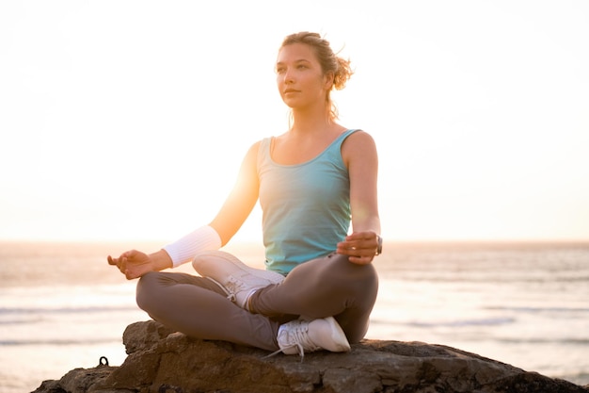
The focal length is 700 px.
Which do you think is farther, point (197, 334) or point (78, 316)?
point (78, 316)

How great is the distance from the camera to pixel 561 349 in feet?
44.3

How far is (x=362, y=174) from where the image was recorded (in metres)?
3.45

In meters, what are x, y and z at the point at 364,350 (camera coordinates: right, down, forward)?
(0.34, 0.74, 3.39)

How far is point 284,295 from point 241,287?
0.34m

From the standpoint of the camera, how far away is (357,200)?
3365 millimetres

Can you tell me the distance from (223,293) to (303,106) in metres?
1.10

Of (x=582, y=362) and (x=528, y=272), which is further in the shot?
(x=528, y=272)

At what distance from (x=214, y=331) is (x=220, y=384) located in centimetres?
25

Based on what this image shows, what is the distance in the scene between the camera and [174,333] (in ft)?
12.9

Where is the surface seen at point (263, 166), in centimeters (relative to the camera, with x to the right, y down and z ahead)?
(-17, -17, 388)

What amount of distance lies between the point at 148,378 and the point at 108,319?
1503 centimetres

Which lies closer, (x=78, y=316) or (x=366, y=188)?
(x=366, y=188)

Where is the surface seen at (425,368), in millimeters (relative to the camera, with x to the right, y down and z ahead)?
(593, 778, 3160)

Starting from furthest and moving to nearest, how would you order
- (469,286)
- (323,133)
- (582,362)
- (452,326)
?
(469,286), (452,326), (582,362), (323,133)

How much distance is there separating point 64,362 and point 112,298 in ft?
39.7

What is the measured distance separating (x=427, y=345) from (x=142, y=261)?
1.56 metres

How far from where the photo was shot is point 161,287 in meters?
3.35

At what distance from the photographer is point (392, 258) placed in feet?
191

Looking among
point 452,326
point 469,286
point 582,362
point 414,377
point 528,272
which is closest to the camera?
point 414,377

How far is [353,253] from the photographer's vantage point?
2.90 meters

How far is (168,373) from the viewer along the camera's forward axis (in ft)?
11.4

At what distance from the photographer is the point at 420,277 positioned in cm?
3712
